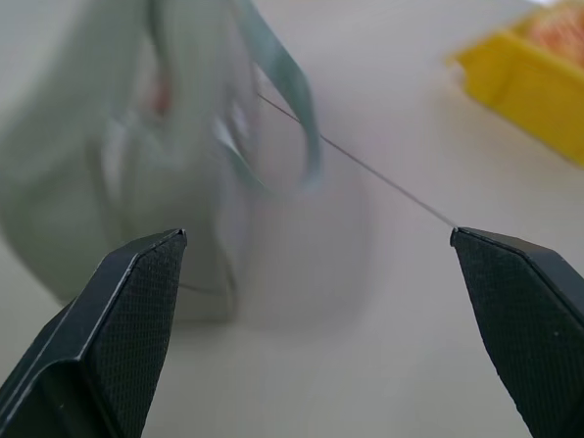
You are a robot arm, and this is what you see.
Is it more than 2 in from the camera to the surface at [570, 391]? yes
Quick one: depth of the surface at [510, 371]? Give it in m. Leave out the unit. 0.077
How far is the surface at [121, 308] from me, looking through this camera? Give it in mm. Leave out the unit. 65
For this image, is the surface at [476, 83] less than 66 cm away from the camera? yes
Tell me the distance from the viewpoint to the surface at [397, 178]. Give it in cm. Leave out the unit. 33.4
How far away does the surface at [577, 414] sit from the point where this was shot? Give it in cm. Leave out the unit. 6.1
